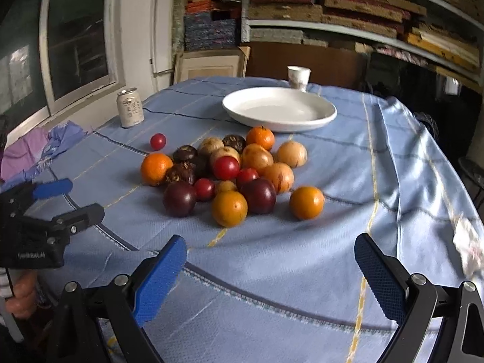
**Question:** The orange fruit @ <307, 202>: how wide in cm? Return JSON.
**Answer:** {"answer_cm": 3.8}

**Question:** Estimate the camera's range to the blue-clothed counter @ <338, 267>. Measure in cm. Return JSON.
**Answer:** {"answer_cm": 17.9}

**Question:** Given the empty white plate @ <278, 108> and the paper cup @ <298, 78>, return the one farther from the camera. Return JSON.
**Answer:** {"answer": "paper cup"}

